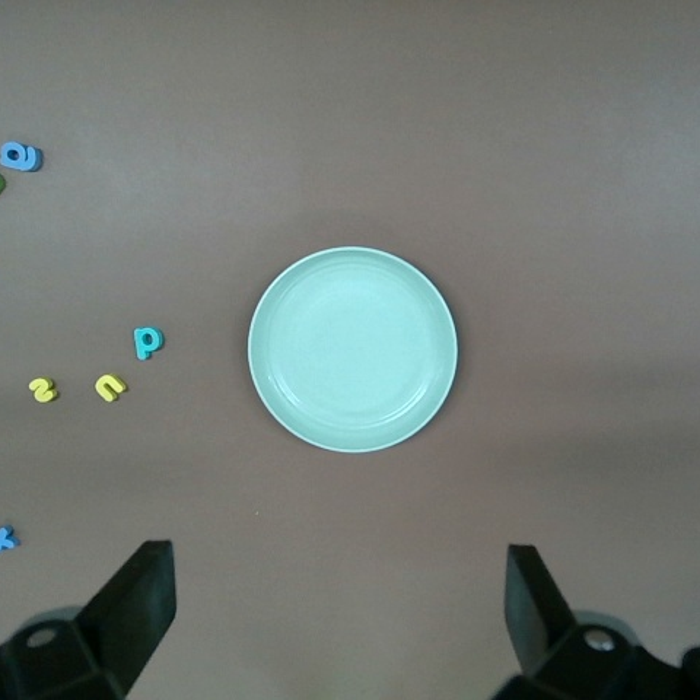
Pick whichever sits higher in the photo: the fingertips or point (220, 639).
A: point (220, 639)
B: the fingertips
B

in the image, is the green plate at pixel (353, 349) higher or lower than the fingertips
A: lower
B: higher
B

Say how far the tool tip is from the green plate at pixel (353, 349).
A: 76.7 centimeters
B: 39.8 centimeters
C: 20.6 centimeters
B

